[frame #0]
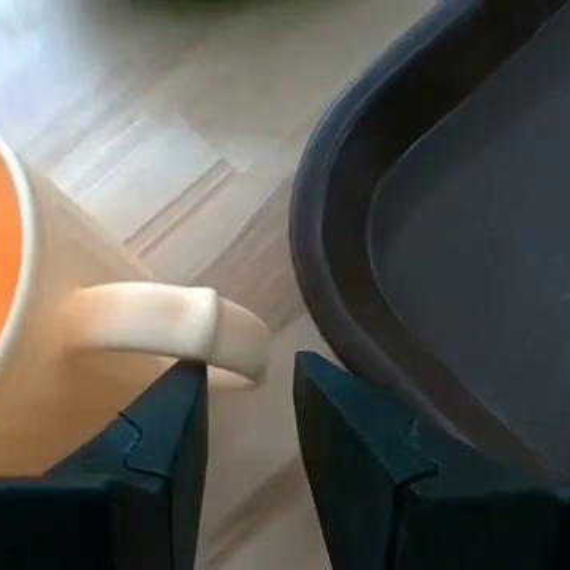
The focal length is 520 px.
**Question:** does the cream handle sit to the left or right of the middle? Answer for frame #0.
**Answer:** left

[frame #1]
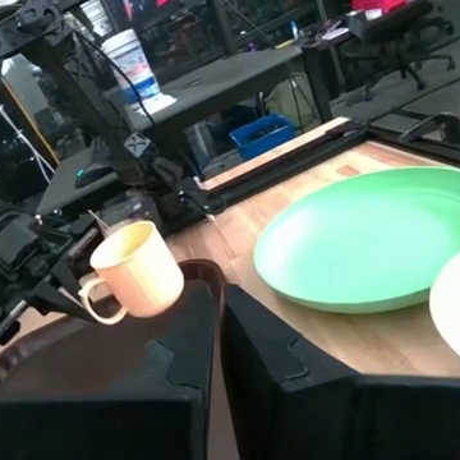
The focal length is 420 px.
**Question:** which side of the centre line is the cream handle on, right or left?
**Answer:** left

